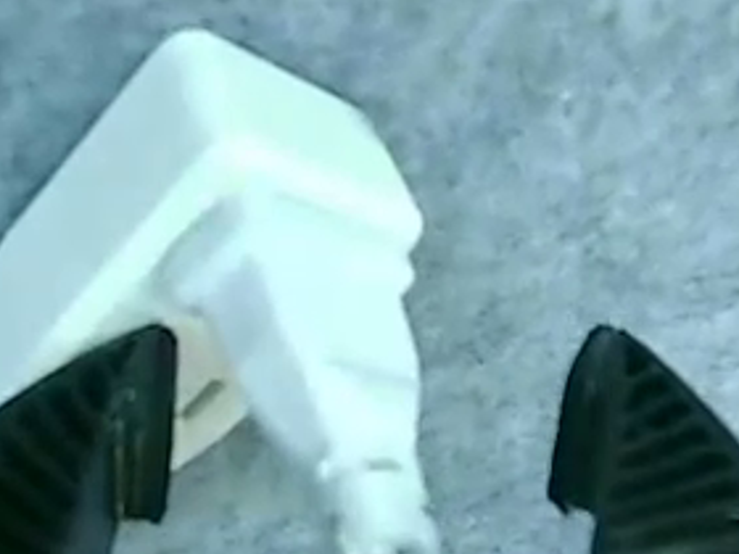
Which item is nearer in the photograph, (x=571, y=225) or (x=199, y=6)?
(x=199, y=6)

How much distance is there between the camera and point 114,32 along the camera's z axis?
0.368 ft

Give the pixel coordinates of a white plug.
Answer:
(315,307)

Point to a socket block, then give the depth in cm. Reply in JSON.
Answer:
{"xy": [138, 204], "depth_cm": 11.4}

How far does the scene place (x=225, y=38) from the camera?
116mm

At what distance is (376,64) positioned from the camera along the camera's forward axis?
4.88 inches

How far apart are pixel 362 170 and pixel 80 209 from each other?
0.029 metres

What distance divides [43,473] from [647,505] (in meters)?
0.050

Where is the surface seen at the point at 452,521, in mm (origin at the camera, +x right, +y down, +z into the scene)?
(13, 38, 193)

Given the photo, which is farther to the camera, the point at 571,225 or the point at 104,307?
the point at 571,225

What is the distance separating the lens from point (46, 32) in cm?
11.0

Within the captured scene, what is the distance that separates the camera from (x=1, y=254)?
127mm

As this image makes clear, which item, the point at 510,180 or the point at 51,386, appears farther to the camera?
the point at 510,180

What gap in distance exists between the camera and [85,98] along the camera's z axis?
0.117 metres

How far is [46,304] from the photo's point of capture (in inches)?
4.75

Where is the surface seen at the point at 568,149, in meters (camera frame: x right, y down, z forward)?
(0.023, -0.015, 0.141)

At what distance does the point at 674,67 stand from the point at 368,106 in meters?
0.036

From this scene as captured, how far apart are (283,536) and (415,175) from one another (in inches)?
2.67

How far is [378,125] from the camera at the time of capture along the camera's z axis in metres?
0.130
